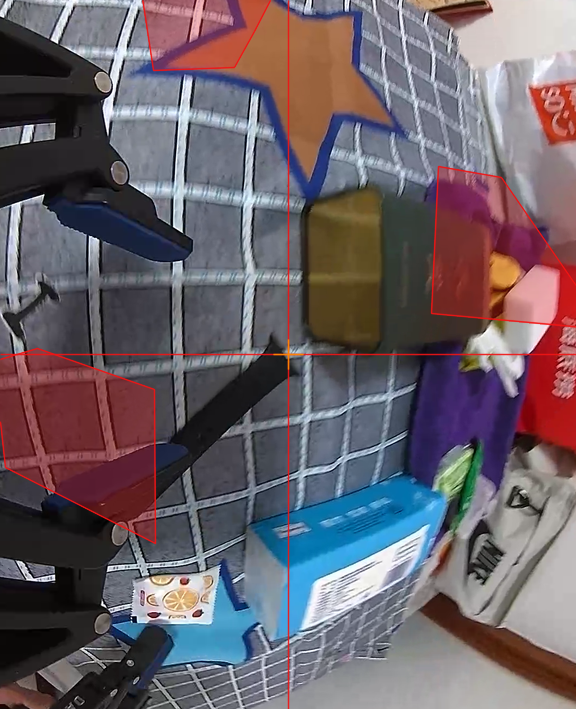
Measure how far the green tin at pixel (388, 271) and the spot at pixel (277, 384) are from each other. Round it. 4 in.
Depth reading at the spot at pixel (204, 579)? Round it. 7 in.
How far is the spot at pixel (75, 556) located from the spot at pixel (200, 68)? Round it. 8 in.
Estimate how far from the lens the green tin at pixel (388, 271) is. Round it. 5 in.
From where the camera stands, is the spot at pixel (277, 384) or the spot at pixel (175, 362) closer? The spot at pixel (175, 362).
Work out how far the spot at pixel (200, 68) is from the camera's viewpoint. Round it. 5 in.
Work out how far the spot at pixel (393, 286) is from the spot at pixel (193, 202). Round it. 4 in.
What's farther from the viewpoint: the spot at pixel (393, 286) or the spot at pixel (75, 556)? The spot at pixel (393, 286).
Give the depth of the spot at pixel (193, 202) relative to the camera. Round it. 6 in.
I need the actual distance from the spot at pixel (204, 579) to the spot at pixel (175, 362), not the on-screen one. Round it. 6 in.
